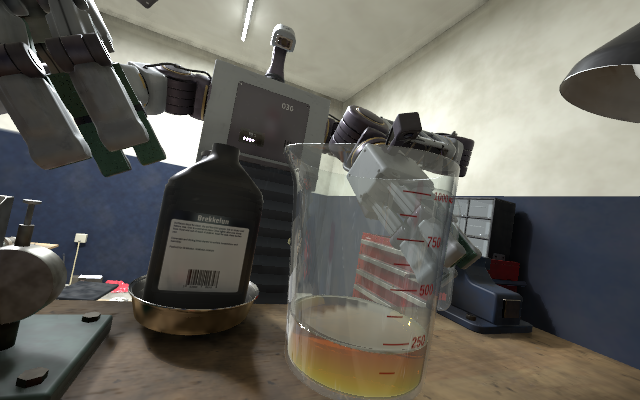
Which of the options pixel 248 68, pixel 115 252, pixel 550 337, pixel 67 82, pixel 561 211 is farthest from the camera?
pixel 248 68

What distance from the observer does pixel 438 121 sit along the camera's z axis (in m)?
1.90

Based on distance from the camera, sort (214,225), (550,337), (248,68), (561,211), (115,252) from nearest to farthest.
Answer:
(214,225) < (550,337) < (561,211) < (115,252) < (248,68)

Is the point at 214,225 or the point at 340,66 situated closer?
the point at 214,225

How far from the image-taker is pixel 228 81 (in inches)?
27.09

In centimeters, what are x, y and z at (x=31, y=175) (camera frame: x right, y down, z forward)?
(-257.5, -21.9, 230.4)

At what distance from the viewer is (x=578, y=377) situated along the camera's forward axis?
0.35 metres

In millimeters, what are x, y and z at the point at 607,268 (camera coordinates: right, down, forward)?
(1098, 262, 986)

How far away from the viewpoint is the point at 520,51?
143.7 centimetres

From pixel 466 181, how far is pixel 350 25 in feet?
5.10

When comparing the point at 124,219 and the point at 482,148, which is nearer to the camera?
the point at 482,148

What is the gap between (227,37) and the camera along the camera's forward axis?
2543 millimetres

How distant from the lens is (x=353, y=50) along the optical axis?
7.921ft

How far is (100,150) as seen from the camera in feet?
0.73

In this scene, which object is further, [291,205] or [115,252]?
[115,252]

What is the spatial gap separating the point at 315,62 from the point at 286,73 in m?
0.47

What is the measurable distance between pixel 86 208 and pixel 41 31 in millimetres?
3075

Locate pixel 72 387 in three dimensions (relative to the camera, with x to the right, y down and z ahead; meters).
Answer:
(-0.184, 0.140, 0.192)

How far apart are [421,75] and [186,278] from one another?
7.867ft

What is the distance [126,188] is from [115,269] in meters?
0.81

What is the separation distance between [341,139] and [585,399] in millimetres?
430

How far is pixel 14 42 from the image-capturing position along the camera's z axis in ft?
0.40

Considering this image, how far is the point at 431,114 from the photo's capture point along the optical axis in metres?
1.97
